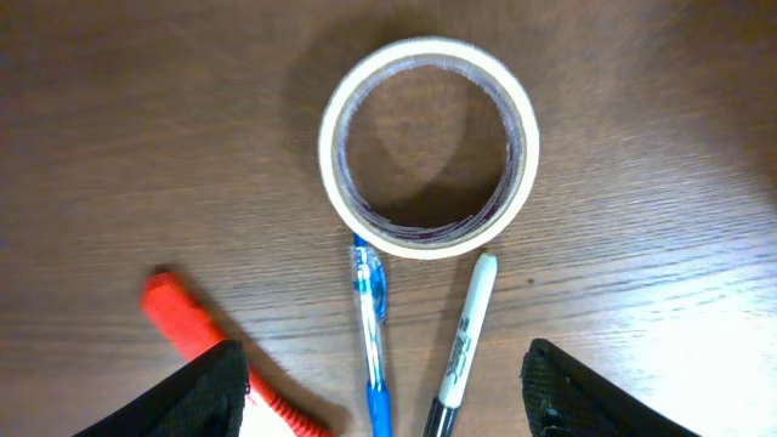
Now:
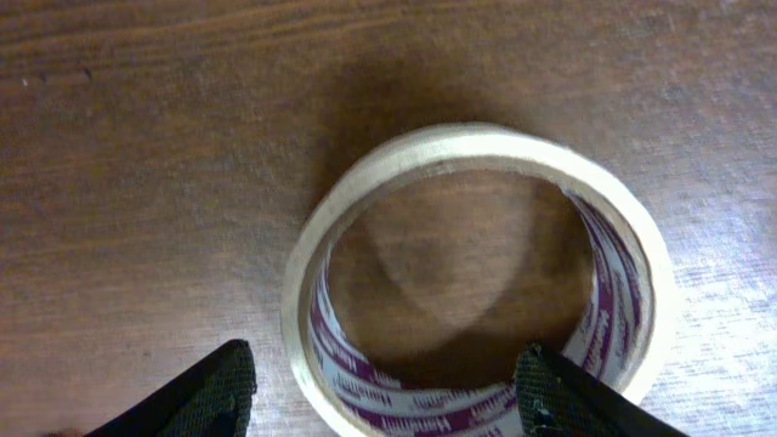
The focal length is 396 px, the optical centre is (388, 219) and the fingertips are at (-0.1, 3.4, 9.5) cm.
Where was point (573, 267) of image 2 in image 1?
[494, 140]
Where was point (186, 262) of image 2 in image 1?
[258, 140]
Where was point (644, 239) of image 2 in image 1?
[521, 112]
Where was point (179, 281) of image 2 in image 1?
[253, 152]
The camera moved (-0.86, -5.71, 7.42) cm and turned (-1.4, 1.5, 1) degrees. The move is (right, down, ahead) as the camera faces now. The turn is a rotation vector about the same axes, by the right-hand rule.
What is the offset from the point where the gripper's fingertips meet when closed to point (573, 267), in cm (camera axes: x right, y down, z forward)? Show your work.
In image 1: (494, 140)
Lens distortion: small
With the camera's turn undone = (494, 140) rotated by (1.4, -1.5, -1) degrees = (482, 129)
Parallax in y = 129 - 267 = -138 px
Pixels from centre = 129 - 219 = -90 px
Depth = (focal length * move down - pixels from centre * move ahead) / parallax = (396 * (-5.71) - (-90) * 7.42) / (-138) = (-2261.16 - (-667.8)) / (-138) = -1593.36 / (-138) = 11.5 cm
Right of the camera = (x - centre x) * depth / focal length = (573 - 388) * 11.5 / 396 = 5.4 cm
Down from the camera = (y - centre y) * depth / focal length = (267 - 219) * 11.5 / 396 = 1.4 cm
From the fingertips = (right, down, depth) - fingertips = (5.4, 1.4, 11.5) - (-0.1, 3.4, 9.5) = (5.5, -2.0, 2.0) cm
Between the fingers? no
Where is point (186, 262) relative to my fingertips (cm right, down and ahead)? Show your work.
In image 1: (258, 140)
Lens distortion: small
With the camera's turn undone = (258, 140) rotated by (1.4, -1.5, -1) degrees = (244, 132)
Parallax in y = 132 - 262 = -130 px
Pixels from centre = 132 - 219 = -87 px
Depth = (focal length * move down - pixels from centre * move ahead) / parallax = (396 * (-5.71) - (-87) * 7.42) / (-130) = (-2261.16 - (-645.54)) / (-130) = -1615.62 / (-130) = 12.4 cm
Right of the camera = (x - centre x) * depth / focal length = (186 - 388) * 12.4 / 396 = -6.3 cm
Down from the camera = (y - centre y) * depth / focal length = (262 - 219) * 12.4 / 396 = 1.3 cm
From the fingertips = (right, down, depth) - fingertips = (-6.3, 1.3, 12.4) - (-0.1, 3.4, 9.5) = (-6.2, -2.1, 2.9) cm
Between the fingers? no
